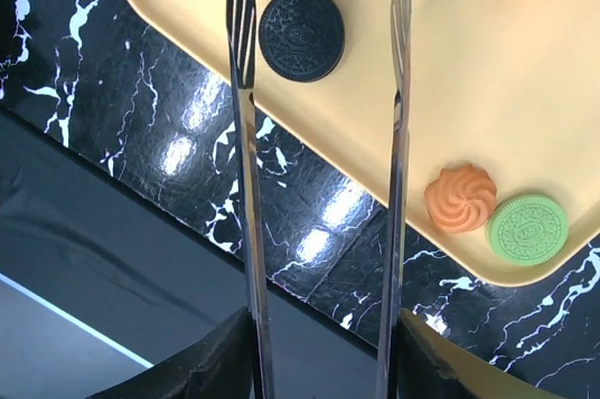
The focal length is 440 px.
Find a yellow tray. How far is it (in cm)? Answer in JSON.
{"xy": [549, 87], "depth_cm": 23.3}
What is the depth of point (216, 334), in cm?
11.8
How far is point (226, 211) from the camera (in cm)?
29.3
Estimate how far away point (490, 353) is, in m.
0.31
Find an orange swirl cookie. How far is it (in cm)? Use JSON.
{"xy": [461, 197], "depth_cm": 25.2}
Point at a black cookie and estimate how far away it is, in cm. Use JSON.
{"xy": [302, 21], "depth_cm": 22.6}
